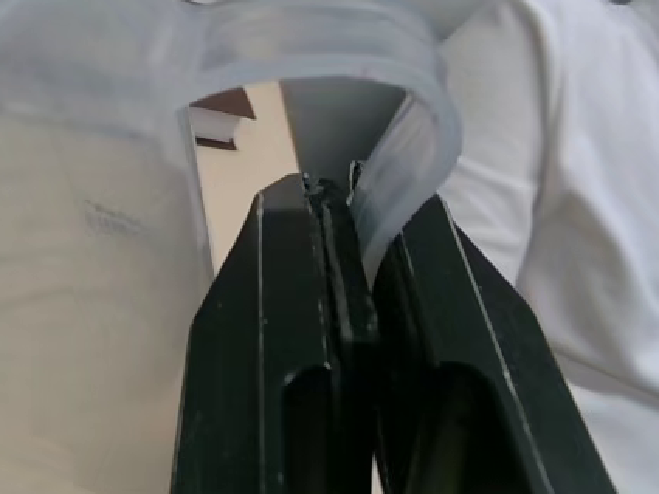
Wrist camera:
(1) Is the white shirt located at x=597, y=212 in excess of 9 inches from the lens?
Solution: yes
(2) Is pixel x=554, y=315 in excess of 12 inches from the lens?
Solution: yes
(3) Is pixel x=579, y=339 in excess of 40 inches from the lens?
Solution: no
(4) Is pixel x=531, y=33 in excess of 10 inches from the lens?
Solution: yes
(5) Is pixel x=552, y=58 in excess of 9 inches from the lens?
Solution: yes
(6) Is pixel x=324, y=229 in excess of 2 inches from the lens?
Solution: yes
